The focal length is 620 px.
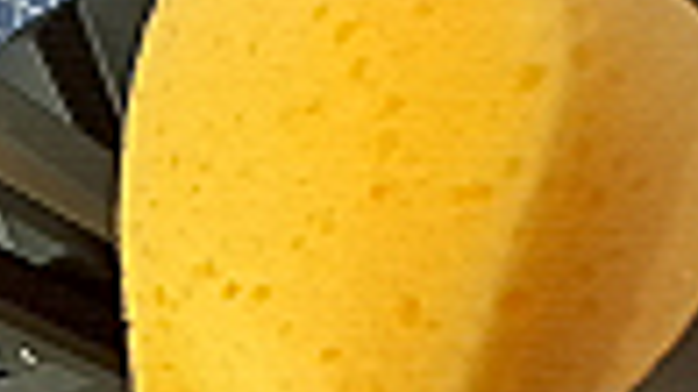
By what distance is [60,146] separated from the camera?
0.214 m

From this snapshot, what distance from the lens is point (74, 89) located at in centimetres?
41.5

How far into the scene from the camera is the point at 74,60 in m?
0.422

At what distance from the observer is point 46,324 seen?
0.629 feet

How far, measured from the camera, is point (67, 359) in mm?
200

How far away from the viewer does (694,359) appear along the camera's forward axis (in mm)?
269

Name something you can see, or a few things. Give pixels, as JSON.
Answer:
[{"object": "orange sponge", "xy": [416, 224]}]
